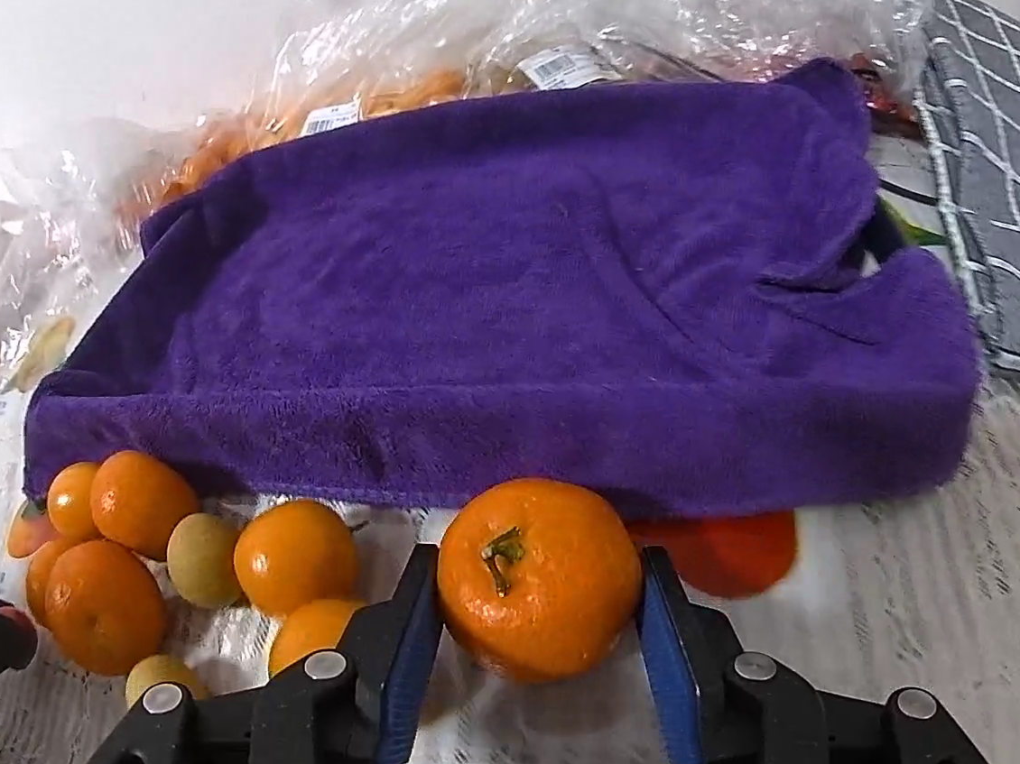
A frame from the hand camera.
Which of the orange located at (541, 580) or the purple towel is the shorter distance from the camera? Answer: orange
How far should the jaws open to grab the orange located at (541, 580)? In cm, please. Number only. Answer: 3.9
